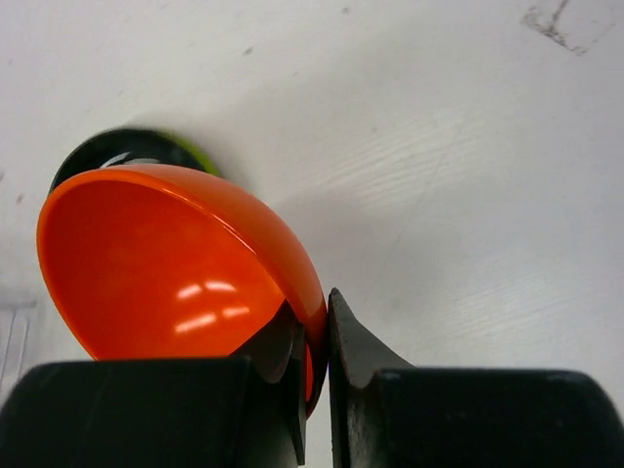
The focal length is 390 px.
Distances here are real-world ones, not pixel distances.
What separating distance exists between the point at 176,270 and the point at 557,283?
0.236 m

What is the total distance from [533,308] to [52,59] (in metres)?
0.422

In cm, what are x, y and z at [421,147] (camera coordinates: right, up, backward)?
(7.0, 6.3, -26.2)

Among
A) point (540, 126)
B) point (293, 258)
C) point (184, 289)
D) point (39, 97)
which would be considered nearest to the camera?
point (293, 258)

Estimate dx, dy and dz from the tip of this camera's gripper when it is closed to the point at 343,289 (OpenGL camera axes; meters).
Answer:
(0.019, -0.018, -0.133)

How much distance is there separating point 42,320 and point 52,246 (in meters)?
0.275

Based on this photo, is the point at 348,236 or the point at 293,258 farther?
the point at 348,236

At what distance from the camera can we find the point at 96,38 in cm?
30.6

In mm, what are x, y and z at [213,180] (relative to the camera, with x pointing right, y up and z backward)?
(-33, 18, -117)

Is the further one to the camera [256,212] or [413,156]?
[413,156]

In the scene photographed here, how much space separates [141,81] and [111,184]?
0.220m

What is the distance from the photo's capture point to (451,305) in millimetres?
268

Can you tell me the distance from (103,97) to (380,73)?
0.223 meters

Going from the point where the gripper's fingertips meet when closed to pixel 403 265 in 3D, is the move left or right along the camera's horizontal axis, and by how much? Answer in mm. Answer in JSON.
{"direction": "right", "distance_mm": 60}

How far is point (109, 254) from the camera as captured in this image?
0.150m

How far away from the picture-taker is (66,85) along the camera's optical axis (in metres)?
0.316

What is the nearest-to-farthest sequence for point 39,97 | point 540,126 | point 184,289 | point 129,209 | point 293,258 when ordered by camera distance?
1. point 293,258
2. point 129,209
3. point 184,289
4. point 540,126
5. point 39,97

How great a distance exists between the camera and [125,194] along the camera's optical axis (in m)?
0.132

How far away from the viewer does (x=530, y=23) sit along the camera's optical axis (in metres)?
0.240

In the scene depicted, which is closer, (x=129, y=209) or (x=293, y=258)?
(x=293, y=258)

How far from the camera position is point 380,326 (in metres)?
0.280

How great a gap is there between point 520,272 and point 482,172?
0.072 metres

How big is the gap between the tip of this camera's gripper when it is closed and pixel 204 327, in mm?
60

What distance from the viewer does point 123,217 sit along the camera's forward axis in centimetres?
14.1

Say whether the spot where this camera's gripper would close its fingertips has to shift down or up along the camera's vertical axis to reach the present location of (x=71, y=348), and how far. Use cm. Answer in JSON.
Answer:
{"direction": "down", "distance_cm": 8.0}

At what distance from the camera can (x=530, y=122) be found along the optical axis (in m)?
0.246

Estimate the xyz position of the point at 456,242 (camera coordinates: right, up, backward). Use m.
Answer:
(0.094, -0.001, -0.263)
